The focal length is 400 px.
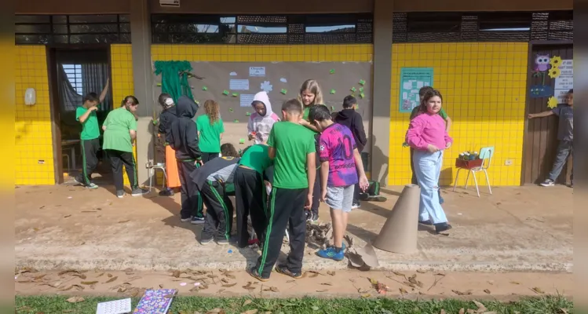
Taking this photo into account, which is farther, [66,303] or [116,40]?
[116,40]

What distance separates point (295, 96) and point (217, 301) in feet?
16.0

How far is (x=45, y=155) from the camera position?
788cm

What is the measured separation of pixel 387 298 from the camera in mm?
3564

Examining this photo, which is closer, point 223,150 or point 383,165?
point 223,150

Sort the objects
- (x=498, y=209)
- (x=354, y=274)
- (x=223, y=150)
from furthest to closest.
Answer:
1. (x=498, y=209)
2. (x=223, y=150)
3. (x=354, y=274)

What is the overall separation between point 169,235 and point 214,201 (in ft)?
3.01

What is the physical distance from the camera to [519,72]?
24.7 ft

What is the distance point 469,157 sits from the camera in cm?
691

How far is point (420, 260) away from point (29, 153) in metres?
7.53

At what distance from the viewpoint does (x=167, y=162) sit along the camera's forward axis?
23.2ft

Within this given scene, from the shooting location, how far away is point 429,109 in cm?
493

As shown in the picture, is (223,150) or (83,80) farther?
(83,80)

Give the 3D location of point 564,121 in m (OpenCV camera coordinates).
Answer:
(5.00, -0.66, 7.45)

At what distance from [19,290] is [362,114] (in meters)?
5.87

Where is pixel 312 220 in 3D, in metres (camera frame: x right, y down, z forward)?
(0.26, 0.88, 5.56)

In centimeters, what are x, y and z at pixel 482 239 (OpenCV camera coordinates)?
(228, 99, 489)

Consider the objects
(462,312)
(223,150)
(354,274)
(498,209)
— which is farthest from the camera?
(498,209)

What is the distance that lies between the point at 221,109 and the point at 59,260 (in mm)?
4110

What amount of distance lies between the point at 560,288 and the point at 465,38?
507cm

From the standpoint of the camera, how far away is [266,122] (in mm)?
5188

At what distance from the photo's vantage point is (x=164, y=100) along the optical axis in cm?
615

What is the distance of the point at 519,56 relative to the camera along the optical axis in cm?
746
